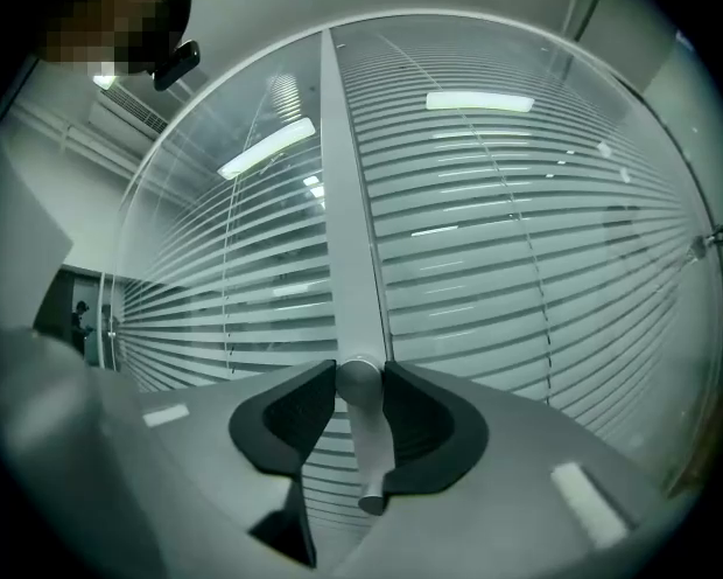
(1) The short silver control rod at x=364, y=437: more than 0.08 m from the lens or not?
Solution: yes
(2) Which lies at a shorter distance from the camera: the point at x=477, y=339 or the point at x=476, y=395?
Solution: the point at x=476, y=395
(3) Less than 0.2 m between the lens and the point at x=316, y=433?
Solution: yes
